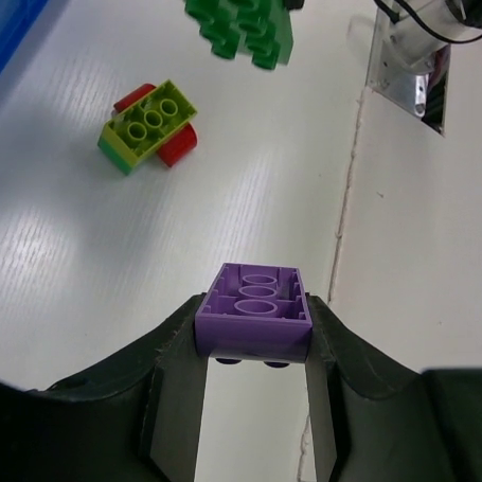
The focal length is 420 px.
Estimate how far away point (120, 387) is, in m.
0.072
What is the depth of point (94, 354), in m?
0.289
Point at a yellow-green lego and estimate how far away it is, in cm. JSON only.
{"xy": [136, 132], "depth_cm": 29.8}
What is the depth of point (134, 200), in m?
0.320
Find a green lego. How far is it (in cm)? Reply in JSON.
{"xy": [253, 27], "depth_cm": 12.8}
